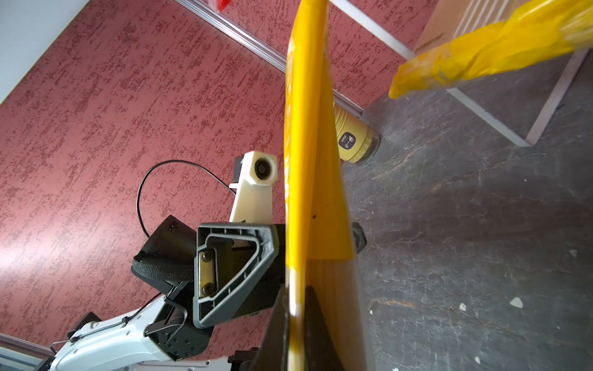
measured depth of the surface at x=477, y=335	8.1 inches.
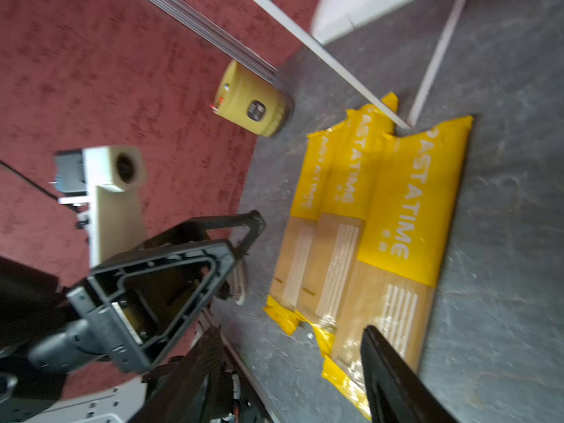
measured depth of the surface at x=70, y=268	22.0 inches.
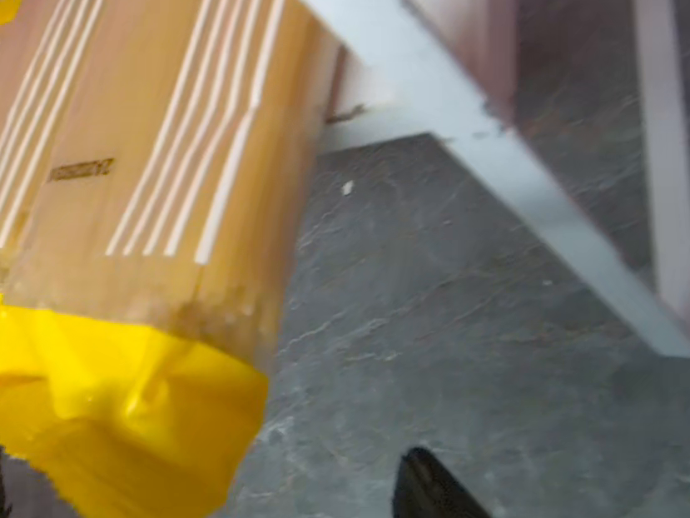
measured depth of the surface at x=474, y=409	10.0 inches.
